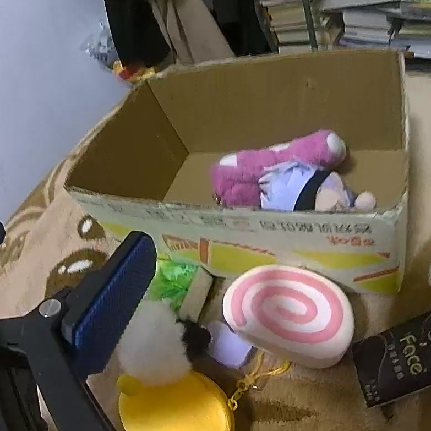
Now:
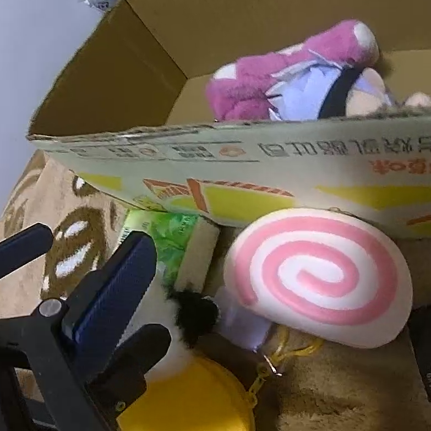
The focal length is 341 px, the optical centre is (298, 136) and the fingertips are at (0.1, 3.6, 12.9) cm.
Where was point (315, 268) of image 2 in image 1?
[288, 305]
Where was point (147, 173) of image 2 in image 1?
[167, 230]
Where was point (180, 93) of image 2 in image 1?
[182, 164]
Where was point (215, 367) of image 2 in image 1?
[205, 380]
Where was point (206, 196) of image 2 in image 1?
[210, 251]
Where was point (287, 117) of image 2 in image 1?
[274, 202]
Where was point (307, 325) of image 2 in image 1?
[280, 342]
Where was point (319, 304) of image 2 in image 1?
[289, 330]
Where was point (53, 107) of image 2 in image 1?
[86, 166]
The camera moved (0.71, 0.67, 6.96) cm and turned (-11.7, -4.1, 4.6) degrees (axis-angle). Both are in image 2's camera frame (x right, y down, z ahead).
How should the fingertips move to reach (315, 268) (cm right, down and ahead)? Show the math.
Match in image 1: (288, 305)
Lens distortion: too large to triangulate
Depth by eye ≈ 12.8 cm
Right of the camera ≈ 0.7 cm
Down from the camera ≈ 5.2 cm
Offset = (right, down, depth) - fingertips = (0.7, 5.2, 12.8) - (0.1, 3.6, 12.9) = (0.6, 1.6, -0.1) cm
Between the fingers? maybe
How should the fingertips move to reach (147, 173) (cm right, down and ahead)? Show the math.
Match in image 1: (167, 230)
Lens distortion: significant, but it mostly cancels in the depth
Without the rotation = (167, 230) rotated by (11.7, 4.1, -4.6) degrees = (203, 165)
Disparity in x = 203 - 147 = 56 px
Pixels from centre = 203 - 298 = -95 px
Depth = (focal length * move right - pixels from centre * move ahead) / disparity = (341 * 0.71 - (-95) * 6.96) / 56 = (242.11 - (-661.2)) / 56 = 903.31 / 56 = 16.1 cm
Right of the camera ≈ -7.7 cm
Down from the camera ≈ 1.8 cm
Offset = (right, down, depth) - fingertips = (-7.7, 1.8, 16.1) - (0.1, 3.6, 12.9) = (-7.8, -1.8, 3.2) cm
Between the fingers? no
